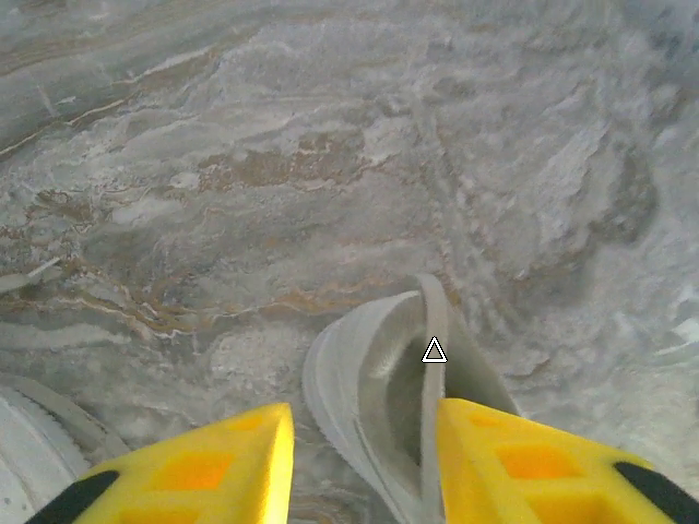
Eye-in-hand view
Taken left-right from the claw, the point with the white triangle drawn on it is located 2.7 centimeters right.
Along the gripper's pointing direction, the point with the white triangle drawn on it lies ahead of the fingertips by 6.1 centimeters.
